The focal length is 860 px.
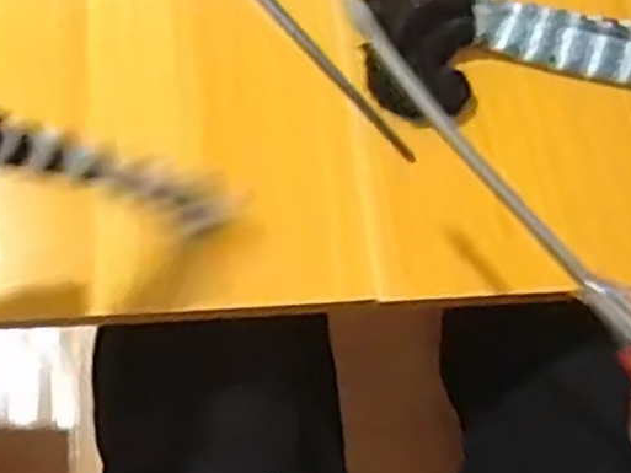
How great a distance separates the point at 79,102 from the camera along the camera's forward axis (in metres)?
0.420

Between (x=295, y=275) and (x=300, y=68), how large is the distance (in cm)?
11.2

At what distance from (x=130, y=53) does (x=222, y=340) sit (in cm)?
15.5

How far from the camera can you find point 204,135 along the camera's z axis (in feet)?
1.361

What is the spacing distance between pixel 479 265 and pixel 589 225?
6.2 cm

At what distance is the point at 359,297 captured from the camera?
1.301 feet

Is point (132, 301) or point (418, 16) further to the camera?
point (418, 16)

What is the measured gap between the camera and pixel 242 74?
0.434 meters

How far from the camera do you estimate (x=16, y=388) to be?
3.861 ft

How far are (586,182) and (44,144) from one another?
0.857 ft

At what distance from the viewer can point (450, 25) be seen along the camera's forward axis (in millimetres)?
446

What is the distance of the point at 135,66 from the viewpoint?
43.2cm

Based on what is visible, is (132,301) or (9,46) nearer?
(132,301)

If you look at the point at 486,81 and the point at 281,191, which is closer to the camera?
the point at 281,191

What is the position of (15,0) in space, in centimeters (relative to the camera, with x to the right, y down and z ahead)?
(-16.1, -12.6, 44.0)

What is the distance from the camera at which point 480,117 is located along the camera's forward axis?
44.6 cm

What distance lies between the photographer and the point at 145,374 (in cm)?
43.1

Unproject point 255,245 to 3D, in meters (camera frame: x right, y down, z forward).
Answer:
(-0.029, 0.004, 0.399)

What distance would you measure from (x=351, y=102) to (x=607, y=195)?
0.131 meters

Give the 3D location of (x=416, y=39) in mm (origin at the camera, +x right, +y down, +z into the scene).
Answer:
(51, -101, 440)

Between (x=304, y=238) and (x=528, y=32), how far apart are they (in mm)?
164
